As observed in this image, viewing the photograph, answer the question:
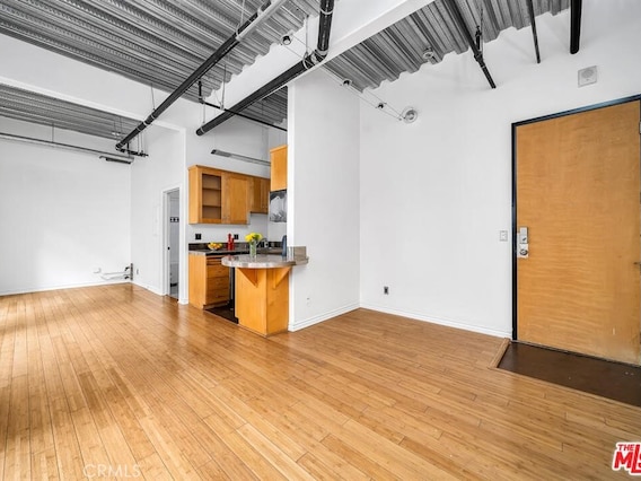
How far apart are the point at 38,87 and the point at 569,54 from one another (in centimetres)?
626

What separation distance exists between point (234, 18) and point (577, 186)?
4.14 metres

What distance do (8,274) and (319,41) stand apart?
24.8 feet

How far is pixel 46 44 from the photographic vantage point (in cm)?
312

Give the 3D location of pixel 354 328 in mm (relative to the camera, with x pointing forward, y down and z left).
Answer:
(3732, 1221, -461)

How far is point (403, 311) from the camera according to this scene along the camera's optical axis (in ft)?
13.9

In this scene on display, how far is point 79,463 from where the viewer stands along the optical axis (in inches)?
56.1

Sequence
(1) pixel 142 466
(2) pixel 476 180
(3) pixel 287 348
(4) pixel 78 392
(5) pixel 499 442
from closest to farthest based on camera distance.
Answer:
(1) pixel 142 466
(5) pixel 499 442
(4) pixel 78 392
(3) pixel 287 348
(2) pixel 476 180

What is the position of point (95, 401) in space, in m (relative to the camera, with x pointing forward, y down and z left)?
(1.98, 1.26, 1.78)

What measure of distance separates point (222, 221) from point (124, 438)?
13.1 ft

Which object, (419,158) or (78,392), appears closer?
(78,392)

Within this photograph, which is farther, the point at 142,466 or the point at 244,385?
the point at 244,385

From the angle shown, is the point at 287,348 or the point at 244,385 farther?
the point at 287,348

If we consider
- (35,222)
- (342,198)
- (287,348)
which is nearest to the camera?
(287,348)

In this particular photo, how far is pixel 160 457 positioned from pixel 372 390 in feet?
5.16

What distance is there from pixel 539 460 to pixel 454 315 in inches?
89.7

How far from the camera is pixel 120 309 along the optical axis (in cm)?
438

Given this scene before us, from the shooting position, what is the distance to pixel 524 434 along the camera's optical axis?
181cm

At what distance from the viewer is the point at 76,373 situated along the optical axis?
7.80ft

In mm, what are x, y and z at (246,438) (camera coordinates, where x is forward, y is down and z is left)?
(1671, 1269, 481)

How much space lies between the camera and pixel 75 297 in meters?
5.16

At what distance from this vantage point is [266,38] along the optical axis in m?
3.21

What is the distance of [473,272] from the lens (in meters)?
3.65
